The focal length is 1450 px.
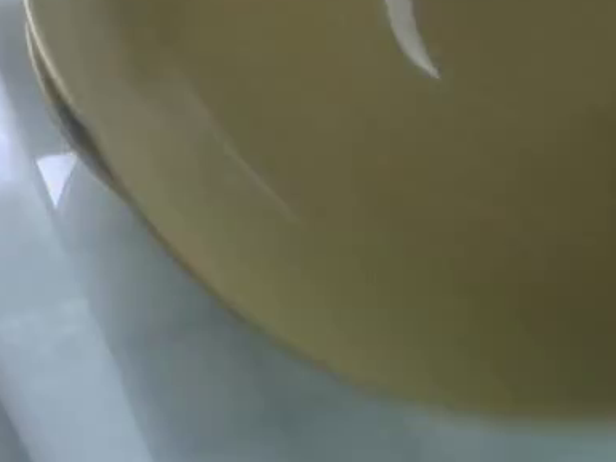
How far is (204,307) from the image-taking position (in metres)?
0.562

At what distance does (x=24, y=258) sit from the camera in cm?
39.6

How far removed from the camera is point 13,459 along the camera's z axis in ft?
1.700

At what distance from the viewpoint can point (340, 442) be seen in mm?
534

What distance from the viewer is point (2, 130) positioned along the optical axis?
42.1 centimetres

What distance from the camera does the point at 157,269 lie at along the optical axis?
569 millimetres

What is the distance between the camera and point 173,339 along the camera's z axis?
55.2 cm
